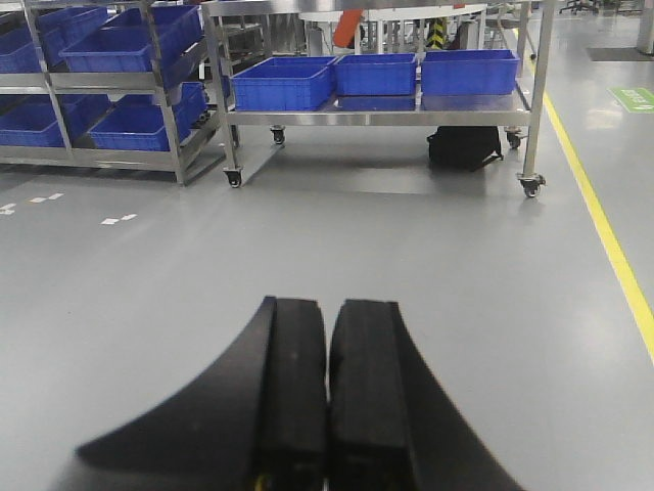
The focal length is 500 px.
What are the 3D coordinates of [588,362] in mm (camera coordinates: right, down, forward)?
(741, 383, 1385)

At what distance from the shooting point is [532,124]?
2.15 meters

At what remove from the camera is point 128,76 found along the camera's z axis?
2.52 m

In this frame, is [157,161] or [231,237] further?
[157,161]

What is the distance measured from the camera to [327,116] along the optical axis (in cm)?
238.1

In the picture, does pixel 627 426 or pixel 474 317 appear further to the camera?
pixel 474 317

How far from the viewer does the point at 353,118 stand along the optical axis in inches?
92.16

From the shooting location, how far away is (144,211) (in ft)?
8.10

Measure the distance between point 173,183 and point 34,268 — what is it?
895 mm

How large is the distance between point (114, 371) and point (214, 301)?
0.40m

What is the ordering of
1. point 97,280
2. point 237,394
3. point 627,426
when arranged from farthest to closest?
1. point 97,280
2. point 627,426
3. point 237,394

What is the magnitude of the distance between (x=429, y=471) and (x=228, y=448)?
0.087ft

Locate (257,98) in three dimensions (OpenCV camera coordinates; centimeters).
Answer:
(-29.4, -61.9, 254.0)

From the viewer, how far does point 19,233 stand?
2.34 meters

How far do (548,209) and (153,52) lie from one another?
1.95 m

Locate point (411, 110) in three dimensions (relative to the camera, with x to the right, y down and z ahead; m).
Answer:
(0.432, -0.501, 2.287)

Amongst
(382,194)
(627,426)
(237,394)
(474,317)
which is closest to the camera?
(237,394)

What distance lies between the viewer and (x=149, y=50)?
2463 mm

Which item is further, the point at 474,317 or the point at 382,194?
the point at 382,194

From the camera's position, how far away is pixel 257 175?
9.150 ft

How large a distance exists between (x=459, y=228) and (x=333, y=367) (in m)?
2.07

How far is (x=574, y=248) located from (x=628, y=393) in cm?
72.6

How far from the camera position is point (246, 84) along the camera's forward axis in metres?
2.52
